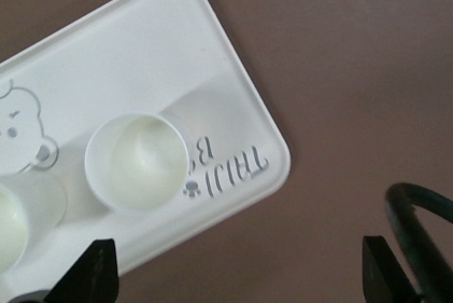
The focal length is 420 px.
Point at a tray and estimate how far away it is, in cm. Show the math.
Location: (152, 52)
Edge pixels: (38, 43), (154, 255)
Apparent size = √((154 − 38)² + (255 − 43)²) = 242 px
Physical size ≈ 21.9 cm
Distance = focal length × physical size / apparent size = 420 × 21.9 / 242 = 38.0 cm
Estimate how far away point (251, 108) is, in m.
0.380
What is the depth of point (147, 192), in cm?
34.9
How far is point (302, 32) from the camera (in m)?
0.381
